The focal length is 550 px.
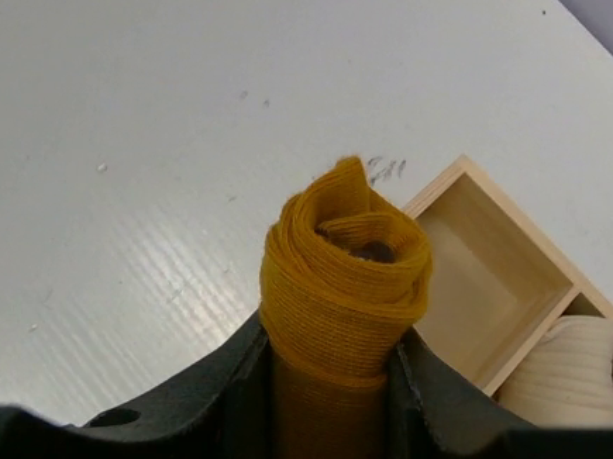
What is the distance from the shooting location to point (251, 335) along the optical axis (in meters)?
0.12

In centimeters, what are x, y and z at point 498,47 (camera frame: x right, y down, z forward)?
(11.8, -11.2, 33.3)

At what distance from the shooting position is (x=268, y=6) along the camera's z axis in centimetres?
32.2

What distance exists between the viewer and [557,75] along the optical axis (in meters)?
0.33

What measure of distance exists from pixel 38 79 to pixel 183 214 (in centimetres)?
10.2

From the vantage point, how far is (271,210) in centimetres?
28.6

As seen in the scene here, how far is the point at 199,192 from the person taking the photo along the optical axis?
0.935ft

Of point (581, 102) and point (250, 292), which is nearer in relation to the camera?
point (250, 292)

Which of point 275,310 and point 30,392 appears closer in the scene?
point 275,310

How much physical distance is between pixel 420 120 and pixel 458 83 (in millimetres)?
36

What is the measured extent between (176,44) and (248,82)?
4.3cm

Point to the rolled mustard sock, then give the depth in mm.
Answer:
(347, 272), 109 mm

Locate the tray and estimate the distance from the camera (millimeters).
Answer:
[508,282], 280 millimeters

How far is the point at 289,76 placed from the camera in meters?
0.31

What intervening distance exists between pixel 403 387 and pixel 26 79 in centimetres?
27.6

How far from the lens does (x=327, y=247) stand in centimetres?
11.2

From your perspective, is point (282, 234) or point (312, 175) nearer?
point (282, 234)

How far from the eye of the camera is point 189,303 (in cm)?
26.8

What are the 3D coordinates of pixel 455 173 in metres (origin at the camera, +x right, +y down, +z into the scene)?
(0.069, -0.026, 0.251)
